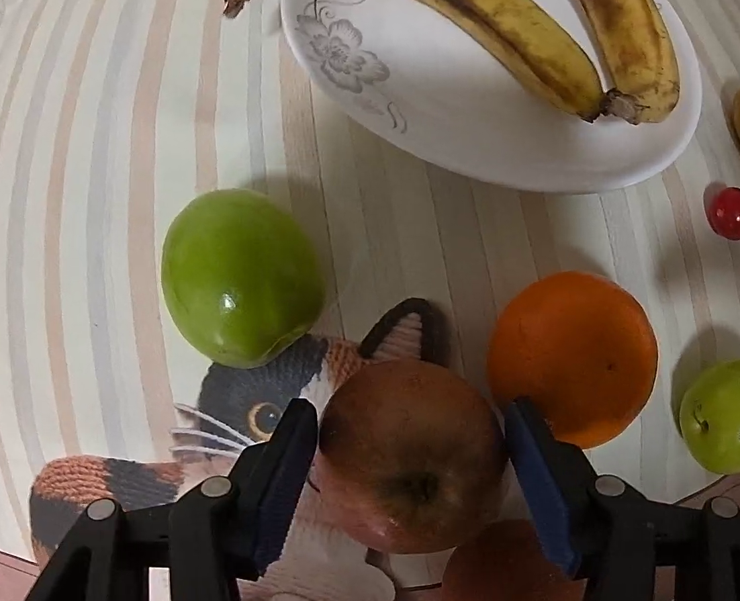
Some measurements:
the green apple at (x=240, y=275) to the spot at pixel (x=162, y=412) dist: 89 millimetres
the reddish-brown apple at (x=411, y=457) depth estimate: 95 millimetres
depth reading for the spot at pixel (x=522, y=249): 158 millimetres
